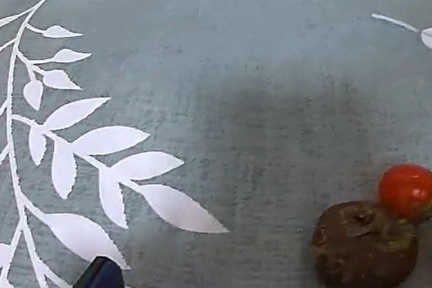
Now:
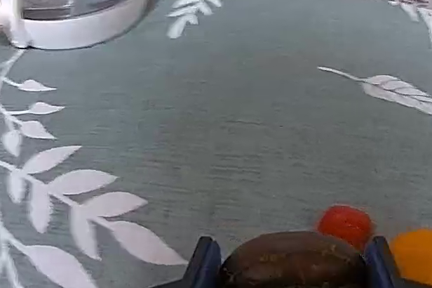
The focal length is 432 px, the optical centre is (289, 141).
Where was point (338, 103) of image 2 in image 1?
[396, 55]
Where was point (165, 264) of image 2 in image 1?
[203, 232]
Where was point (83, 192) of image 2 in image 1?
[111, 152]
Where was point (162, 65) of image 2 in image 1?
[201, 9]
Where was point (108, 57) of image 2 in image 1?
[141, 1]
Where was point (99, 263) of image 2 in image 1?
[128, 233]
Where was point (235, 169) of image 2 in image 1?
[285, 125]
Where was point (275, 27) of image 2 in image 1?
out of view
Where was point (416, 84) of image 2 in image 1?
out of view
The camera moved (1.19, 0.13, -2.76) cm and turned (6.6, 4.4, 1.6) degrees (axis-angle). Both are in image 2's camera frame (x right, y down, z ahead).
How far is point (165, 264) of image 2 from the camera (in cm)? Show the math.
Match in image 1: (203, 232)
Lens distortion: too large to triangulate
Depth ≈ 19.0 cm
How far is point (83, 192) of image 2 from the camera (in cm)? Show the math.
Match in image 1: (111, 152)
Lens distortion: too large to triangulate
Depth ≈ 21.4 cm
